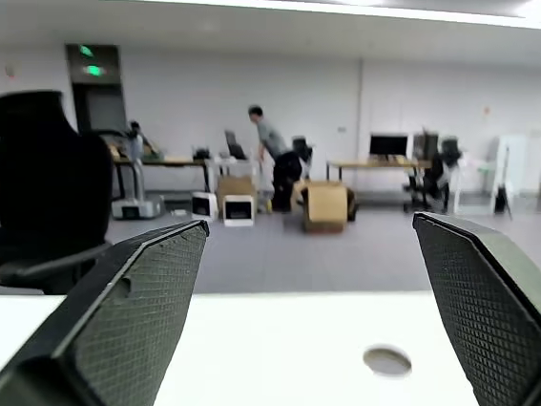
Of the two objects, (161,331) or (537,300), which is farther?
(161,331)

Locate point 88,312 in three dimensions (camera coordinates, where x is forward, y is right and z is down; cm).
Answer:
(5.2, -3.2, 1.9)

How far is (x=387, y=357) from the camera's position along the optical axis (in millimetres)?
319

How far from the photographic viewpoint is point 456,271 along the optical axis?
0.070 meters

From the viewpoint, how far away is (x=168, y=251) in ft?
0.256

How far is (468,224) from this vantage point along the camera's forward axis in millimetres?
72

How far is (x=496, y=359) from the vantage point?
56 millimetres

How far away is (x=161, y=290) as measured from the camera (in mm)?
73

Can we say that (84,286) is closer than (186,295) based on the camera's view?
Yes

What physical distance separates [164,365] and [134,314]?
20mm

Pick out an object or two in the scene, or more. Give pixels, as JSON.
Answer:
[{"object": "black chair", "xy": [47, 193]}]

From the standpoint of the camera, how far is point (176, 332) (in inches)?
3.13

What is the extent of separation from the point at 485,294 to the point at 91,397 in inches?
3.11

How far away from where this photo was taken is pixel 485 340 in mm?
59

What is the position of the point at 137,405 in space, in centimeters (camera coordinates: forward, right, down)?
(6.1, -2.8, 4.2)

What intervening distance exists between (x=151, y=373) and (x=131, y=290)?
2.1cm

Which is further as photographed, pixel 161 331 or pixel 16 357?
pixel 161 331
